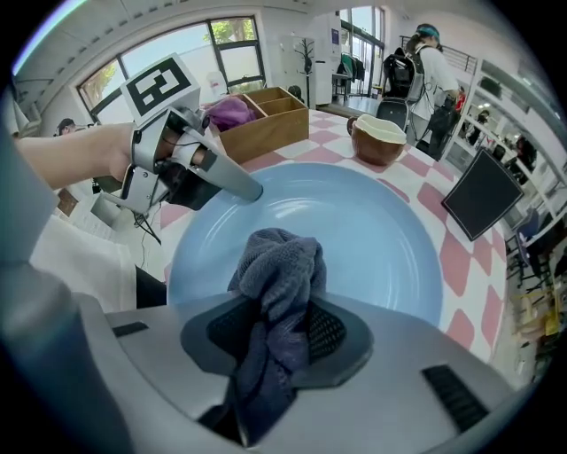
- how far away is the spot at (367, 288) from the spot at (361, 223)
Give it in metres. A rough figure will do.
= 0.07
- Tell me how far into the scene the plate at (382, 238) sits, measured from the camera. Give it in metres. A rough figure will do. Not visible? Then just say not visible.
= 0.12
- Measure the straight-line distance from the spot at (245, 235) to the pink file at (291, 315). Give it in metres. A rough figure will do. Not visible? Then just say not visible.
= not visible
